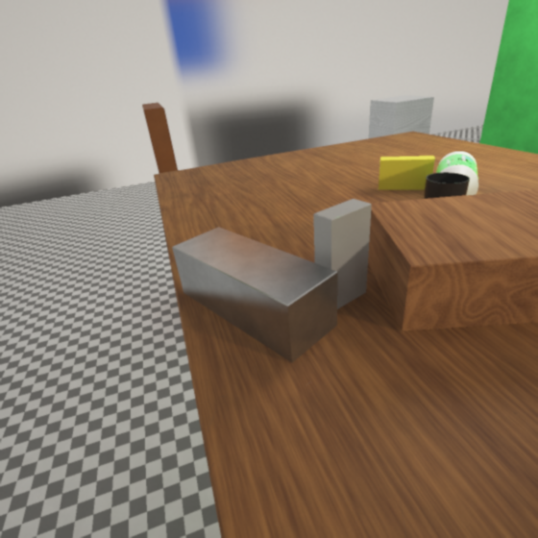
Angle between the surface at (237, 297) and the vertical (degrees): 0
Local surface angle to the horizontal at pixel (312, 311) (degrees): 90
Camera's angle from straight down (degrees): 60
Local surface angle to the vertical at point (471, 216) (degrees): 90
